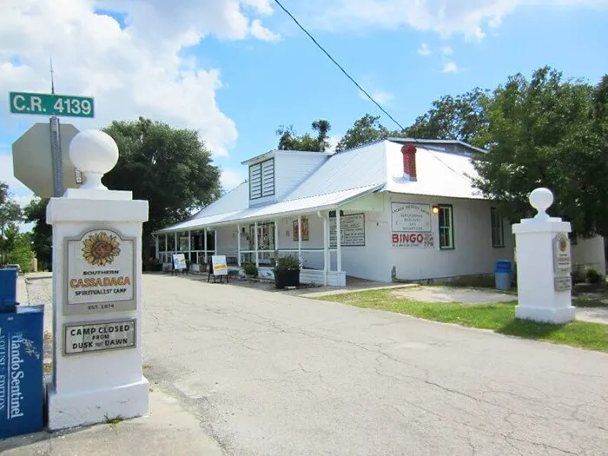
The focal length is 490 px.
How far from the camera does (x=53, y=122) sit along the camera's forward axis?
5035 mm

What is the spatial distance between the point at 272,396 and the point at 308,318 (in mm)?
5027

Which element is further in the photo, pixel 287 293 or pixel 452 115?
pixel 452 115

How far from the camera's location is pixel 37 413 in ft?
13.1

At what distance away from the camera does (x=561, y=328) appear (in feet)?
26.6

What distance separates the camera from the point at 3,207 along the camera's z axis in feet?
134

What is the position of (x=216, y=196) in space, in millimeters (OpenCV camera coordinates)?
(-7239, -2593, 40781)

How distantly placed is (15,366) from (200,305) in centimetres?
828

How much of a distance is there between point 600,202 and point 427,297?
6108 mm

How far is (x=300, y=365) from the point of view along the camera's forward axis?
6.20m

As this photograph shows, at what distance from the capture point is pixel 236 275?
72.5 ft

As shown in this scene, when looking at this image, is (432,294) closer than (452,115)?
Yes

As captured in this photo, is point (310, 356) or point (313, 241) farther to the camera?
point (313, 241)

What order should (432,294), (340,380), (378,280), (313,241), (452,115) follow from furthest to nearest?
(452,115) > (313,241) > (378,280) > (432,294) > (340,380)

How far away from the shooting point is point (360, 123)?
4516cm

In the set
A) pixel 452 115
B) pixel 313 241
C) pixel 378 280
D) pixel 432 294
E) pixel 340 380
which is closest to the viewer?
pixel 340 380

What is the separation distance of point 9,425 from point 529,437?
4106mm

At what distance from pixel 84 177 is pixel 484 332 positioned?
264 inches

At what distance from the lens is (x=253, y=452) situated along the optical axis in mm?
3678

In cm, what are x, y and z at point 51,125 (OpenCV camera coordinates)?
(-258, -105, 503)

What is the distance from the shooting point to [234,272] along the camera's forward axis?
893 inches

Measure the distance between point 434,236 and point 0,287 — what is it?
15791 millimetres

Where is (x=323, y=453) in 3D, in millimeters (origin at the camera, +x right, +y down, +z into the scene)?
(144, 1661, 3617)
